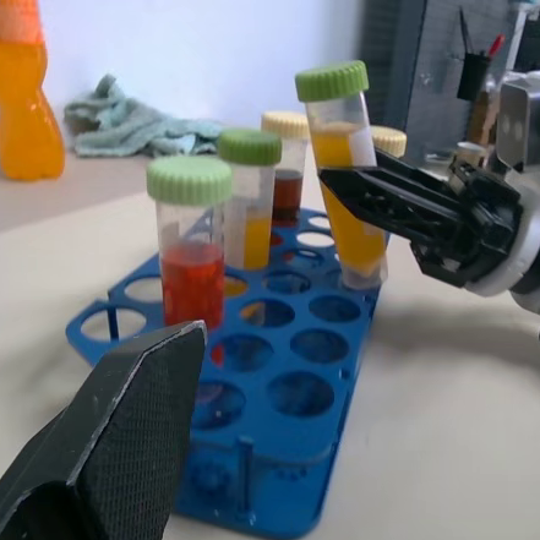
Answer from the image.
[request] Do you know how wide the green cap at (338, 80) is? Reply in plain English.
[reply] Close to 14 mm.
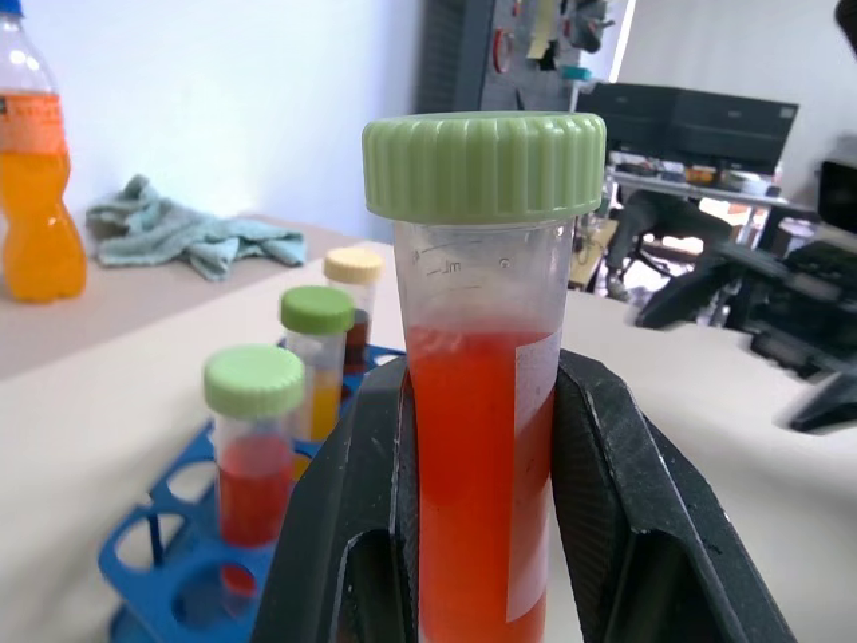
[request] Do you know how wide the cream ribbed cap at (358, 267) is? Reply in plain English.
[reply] Close to 33 mm.
